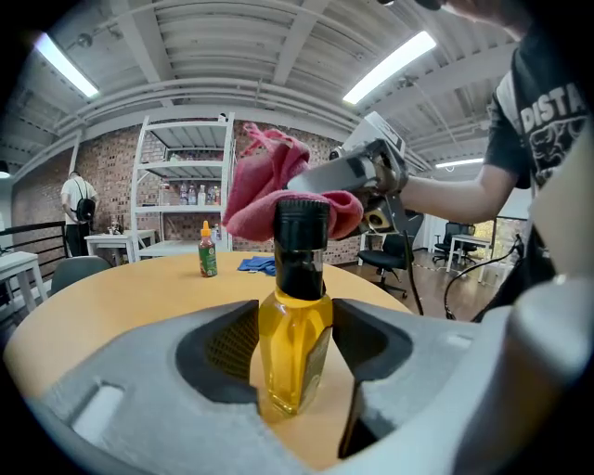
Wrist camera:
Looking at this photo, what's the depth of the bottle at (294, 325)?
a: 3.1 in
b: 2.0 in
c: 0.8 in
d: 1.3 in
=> a: 3.1 in
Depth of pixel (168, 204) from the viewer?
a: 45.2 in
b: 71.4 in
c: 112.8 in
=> a: 45.2 in
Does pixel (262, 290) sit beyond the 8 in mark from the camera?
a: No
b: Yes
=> b: Yes
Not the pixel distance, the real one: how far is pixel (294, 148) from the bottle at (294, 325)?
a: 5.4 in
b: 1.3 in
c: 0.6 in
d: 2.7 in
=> a: 5.4 in
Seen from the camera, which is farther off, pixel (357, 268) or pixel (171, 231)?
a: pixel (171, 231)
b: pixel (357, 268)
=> b: pixel (357, 268)
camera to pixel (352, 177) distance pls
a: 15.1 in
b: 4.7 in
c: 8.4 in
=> b: 4.7 in
